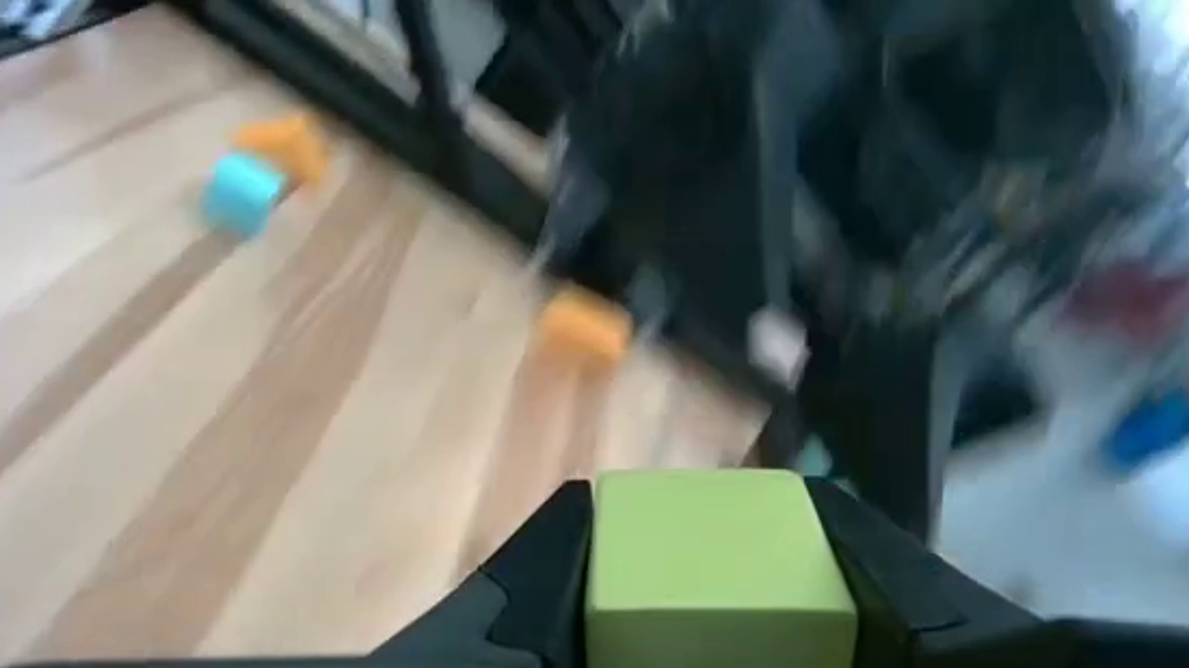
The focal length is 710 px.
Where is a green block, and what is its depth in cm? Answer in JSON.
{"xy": [718, 597], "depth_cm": 7.7}
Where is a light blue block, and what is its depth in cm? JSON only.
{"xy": [243, 191], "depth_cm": 37.7}
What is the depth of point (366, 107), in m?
0.526
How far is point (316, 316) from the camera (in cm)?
39.6
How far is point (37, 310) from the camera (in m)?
0.298
